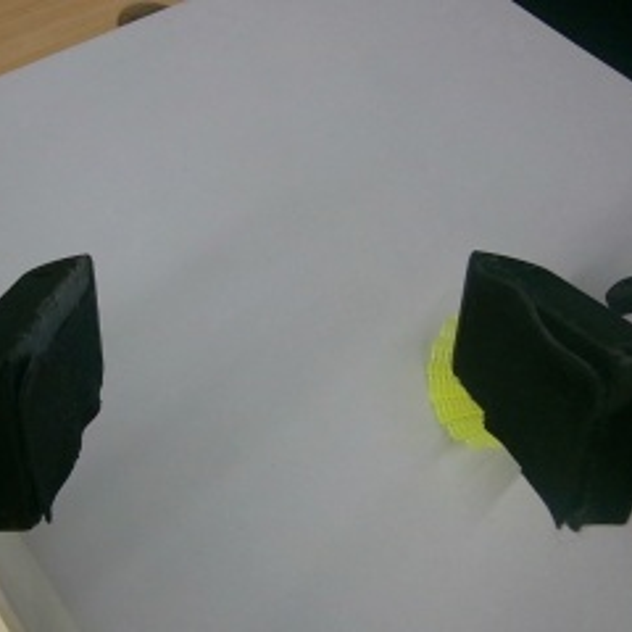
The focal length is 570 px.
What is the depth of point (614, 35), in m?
0.470
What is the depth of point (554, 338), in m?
0.081
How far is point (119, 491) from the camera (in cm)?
24.2
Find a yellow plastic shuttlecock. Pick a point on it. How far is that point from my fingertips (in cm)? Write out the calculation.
Where the fingertips would meet: pixel (264, 291), depth: about 10.8 cm
Yellow plastic shuttlecock: pixel (459, 412), depth: about 27.7 cm
Ahead = object depth - fingertip depth = 27.7 - 10.8 = 16.9 cm
Right of the fingertips: about 10.2 cm
Down from the fingertips: about 5.1 cm
Total distance = sqrt(ahead^2 + right^2 + down^2) = sqrt(16.9^2 + 10.2^2 + 5.1^2) = 20.4 cm
